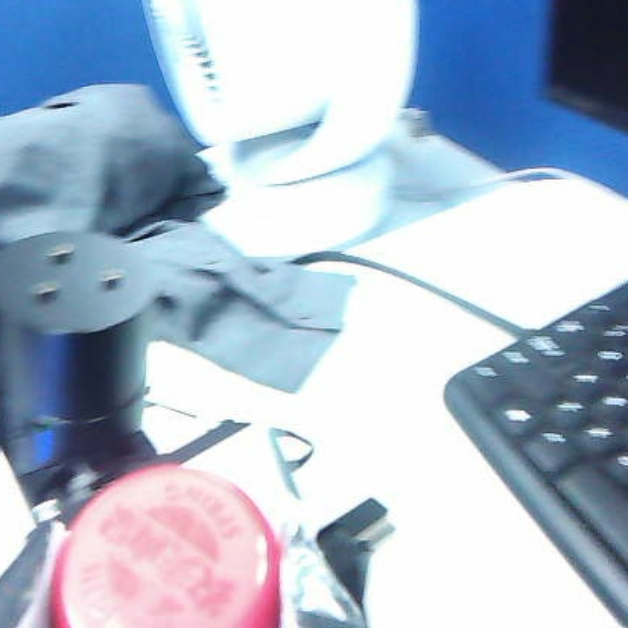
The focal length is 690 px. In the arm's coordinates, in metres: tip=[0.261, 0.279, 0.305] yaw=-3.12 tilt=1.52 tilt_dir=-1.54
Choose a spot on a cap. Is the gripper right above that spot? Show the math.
Cap: at (164, 555)
Going straight down, the gripper lands at: (170, 529)
Error right in the image ≈ 0.001 m
Error up in the image ≈ -0.006 m
Image right, in the arm's axes = (cos(yaw), sin(yaw)) = (cos(-3.12), sin(-3.12)) = (-1.000, -0.022)
Image up, in the arm's axes = (-sin(yaw), cos(yaw)) = (0.022, -1.000)
Move = error right × image right + error up × image up = 0.001 × (-1.000, -0.022) + (-0.006) × (0.022, -1.000) = (-0.001, 0.006) m
Goal = tip + move = (0.261, 0.279) + (-0.001, 0.006) = (0.260, 0.285) m
Length of the move = √((-0.001)² + 0.006²) = 0.006 m
Lined up (within 0.02 m)? 0.006 < 0.02, so yes
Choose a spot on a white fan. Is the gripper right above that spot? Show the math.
White fan: at (271, 50)
Going straight down, the gripper lands at: (170, 529)
Error right in the image ≈ 0.016 m
Error up in the image ≈ 0.433 m
Image right, in the arm's axes = (cos(yaw), sin(yaw)) = (cos(-3.12), sin(-3.12)) = (-1.000, -0.022)
Image up, in the arm's axes = (-sin(yaw), cos(yaw)) = (0.022, -1.000)
Move = error right × image right + error up × image up = 0.016 × (-1.000, -0.022) + 0.433 × (0.022, -1.000) = (-0.006, -0.433) m
Goal = tip + move = (0.261, 0.279) + (-0.006, -0.433) = (0.255, -0.154) m
Length of the move = √((-0.006)² + (-0.433)²) = 0.433 m
Lined up (within 0.02 m)? 0.433 ≥ 0.02, so no
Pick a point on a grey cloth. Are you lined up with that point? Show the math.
Grey cloth: at (46, 171)
Going straight down, the gripper lands at: (170, 529)
Error right in the image ≈ -0.146 m
Error up in the image ≈ 0.368 m
Image right, in the arm's axes = (cos(yaw), sin(yaw)) = (cos(-3.12), sin(-3.12)) = (-1.000, -0.022)
Image up, in the arm's axes = (-sin(yaw), cos(yaw)) = (0.022, -1.000)
Move = error right × image right + error up × image up = -0.146 × (-1.000, -0.022) + 0.368 × (0.022, -1.000) = (0.154, -0.365) m
Goal = tip + move = (0.261, 0.279) + (0.154, -0.365) = (0.415, -0.086) m
Length of the move = √(0.154² + (-0.365)²) = 0.396 m
Lined up (within 0.02 m)? 0.396 ≥ 0.02, so no
